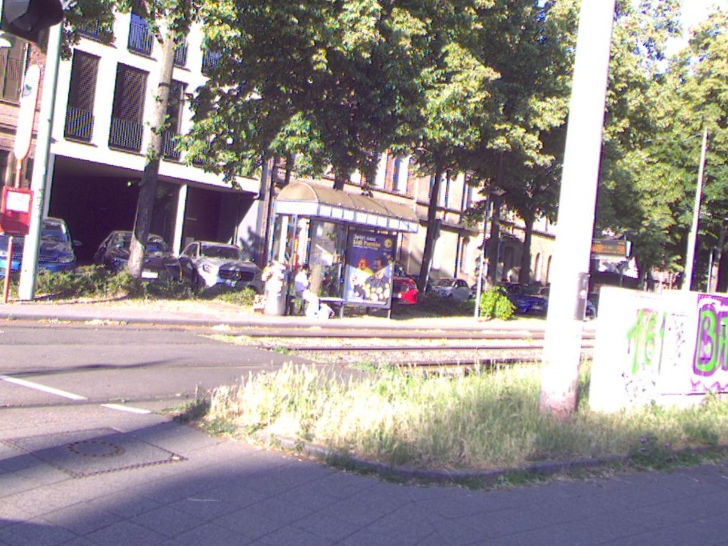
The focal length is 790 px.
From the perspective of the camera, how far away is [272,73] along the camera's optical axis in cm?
2180

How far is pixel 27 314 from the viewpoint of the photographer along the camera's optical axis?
1181cm

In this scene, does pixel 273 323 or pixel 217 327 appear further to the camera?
pixel 273 323

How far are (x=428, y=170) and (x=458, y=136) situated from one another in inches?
706

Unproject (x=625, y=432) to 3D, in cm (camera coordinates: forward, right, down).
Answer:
(718, 227, 134)

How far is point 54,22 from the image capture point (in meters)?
3.86

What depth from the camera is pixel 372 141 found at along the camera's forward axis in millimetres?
20631

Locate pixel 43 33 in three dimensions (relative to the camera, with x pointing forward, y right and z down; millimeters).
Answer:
(3895, -1646, -1184)

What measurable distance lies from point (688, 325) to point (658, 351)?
69cm

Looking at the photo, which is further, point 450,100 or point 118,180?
point 118,180

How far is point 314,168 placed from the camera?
1983cm

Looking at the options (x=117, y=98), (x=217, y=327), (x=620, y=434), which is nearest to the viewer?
(x=620, y=434)

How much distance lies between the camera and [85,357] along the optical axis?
880 centimetres

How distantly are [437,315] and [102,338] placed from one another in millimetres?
15568

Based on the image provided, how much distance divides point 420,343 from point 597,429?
1099 centimetres

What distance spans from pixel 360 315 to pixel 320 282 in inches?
56.2

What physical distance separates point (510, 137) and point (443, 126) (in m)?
4.15

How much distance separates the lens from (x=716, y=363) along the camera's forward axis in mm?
9360

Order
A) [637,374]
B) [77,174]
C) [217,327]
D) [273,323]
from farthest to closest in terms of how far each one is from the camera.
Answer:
[77,174] → [273,323] → [217,327] → [637,374]

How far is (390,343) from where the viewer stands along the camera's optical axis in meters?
17.2

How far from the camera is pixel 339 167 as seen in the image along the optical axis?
67.2 ft

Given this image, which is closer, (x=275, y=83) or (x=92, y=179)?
(x=275, y=83)

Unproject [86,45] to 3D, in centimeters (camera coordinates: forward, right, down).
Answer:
(2880, -1050, -828)
